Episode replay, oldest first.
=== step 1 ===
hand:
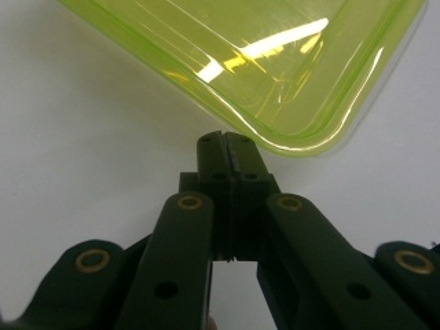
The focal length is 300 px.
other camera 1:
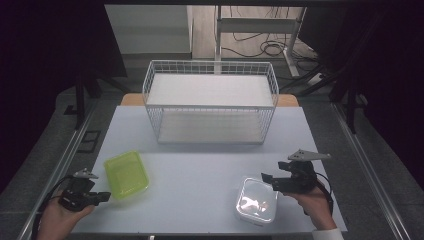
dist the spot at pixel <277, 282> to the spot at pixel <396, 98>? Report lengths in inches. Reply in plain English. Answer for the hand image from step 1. Around 5.9 in, point to point.
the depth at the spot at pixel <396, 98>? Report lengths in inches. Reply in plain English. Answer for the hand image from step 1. 6.9 in.
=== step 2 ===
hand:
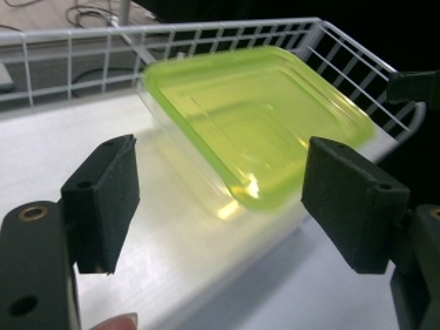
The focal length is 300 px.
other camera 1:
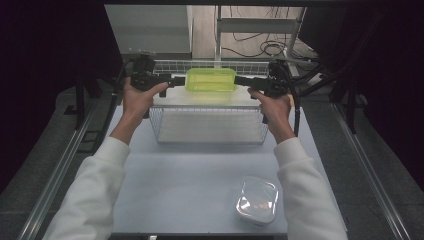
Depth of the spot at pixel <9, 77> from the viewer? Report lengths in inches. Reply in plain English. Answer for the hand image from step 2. Looks like 49.0 in.
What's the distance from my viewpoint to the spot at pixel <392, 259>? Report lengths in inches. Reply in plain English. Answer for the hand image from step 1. It's roughly 2.5 in from the lens.
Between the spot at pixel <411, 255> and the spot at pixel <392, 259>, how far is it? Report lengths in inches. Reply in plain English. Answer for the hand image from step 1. The distance is about 0.2 in.
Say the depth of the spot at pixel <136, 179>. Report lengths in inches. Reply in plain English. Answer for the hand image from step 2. Depth: 4.4 in.
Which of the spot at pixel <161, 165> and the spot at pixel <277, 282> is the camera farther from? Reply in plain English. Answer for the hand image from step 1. I'd go with the spot at pixel <161, 165>.
